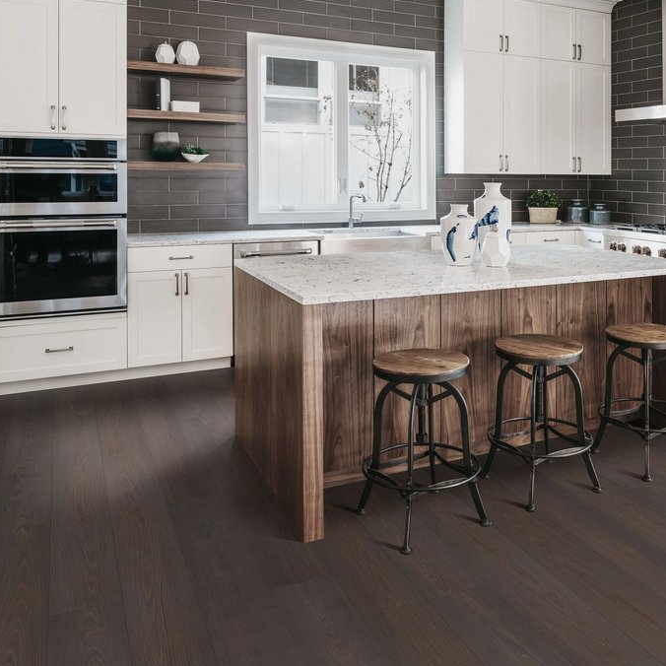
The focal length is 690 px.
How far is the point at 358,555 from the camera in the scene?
228 cm

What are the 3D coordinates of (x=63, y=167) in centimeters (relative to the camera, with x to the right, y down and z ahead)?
(-156, -95, 406)

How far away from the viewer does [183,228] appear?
5.04 metres

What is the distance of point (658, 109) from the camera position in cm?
520

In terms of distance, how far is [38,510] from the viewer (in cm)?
262

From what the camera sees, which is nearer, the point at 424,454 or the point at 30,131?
the point at 424,454

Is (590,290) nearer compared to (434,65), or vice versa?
(590,290)

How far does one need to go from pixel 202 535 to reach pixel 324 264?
1.30 metres

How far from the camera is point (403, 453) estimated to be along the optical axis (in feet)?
9.77

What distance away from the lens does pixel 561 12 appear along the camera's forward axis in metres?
5.82

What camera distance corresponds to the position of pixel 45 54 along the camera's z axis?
4037mm

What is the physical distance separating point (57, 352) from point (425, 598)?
118 inches

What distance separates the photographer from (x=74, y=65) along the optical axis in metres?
4.11

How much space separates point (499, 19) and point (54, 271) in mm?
3936

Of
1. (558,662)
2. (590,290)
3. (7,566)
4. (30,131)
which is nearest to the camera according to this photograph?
(558,662)

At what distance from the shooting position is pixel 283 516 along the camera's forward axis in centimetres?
257

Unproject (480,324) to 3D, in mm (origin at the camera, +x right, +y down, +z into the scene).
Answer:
(652, -36, 3066)

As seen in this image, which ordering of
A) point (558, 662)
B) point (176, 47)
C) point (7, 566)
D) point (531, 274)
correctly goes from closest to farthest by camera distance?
point (558, 662)
point (7, 566)
point (531, 274)
point (176, 47)

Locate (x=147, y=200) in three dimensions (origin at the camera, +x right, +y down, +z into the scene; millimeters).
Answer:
(-1303, -929, 4920)

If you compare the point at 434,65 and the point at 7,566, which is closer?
the point at 7,566

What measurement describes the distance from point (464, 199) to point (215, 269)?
252 cm

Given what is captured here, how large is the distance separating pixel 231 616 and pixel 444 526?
0.88m

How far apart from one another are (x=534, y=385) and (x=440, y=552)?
79 centimetres
